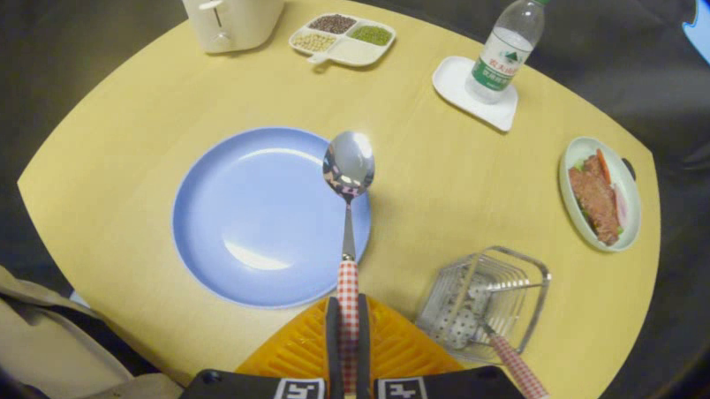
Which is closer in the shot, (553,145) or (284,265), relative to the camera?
(284,265)

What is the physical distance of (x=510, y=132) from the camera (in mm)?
362

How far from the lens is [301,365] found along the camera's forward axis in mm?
82

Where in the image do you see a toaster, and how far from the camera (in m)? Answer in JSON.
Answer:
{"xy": [231, 5], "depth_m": 0.293}

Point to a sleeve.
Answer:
(36, 341)

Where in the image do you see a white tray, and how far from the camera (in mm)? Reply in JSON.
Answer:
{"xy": [472, 94], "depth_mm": 377}

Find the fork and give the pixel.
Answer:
(508, 362)

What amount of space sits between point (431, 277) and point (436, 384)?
0.227 meters

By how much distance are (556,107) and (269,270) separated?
0.531 m

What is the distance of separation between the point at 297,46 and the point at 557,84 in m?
0.498

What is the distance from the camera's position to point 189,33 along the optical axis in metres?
0.425

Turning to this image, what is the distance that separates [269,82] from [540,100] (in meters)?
0.444

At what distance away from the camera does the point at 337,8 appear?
46.6 cm

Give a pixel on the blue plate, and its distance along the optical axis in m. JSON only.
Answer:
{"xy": [261, 216], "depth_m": 0.289}

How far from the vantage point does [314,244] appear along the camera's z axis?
11.05 inches

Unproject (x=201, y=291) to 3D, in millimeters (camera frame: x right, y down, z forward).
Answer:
(-161, 114, 261)

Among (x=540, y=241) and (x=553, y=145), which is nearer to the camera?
(x=540, y=241)

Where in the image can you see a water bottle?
[508, 48]

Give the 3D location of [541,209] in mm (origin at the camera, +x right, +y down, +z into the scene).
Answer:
(240, 18, 317)

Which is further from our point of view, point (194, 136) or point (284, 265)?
point (194, 136)

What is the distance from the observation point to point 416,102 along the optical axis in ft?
1.209

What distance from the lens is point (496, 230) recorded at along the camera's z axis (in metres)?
0.304

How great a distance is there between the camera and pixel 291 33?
421mm
